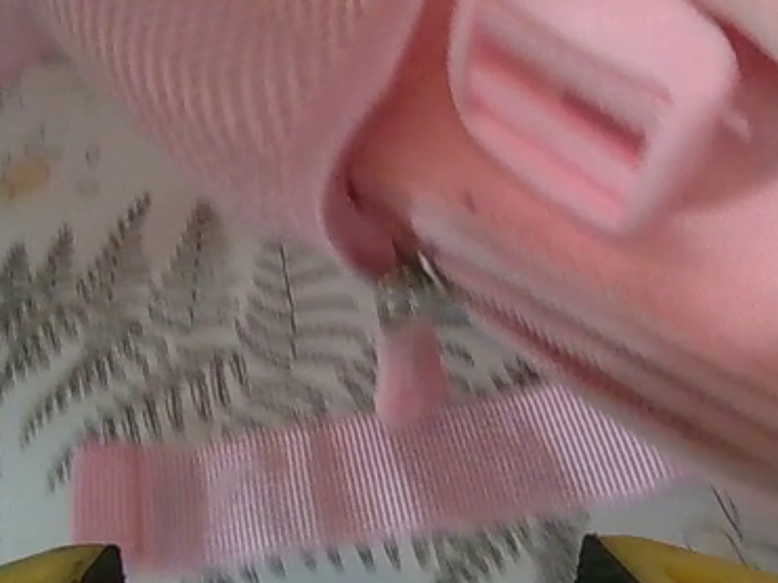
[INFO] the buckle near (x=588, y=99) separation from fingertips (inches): 2.4
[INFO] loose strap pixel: (x=357, y=479)
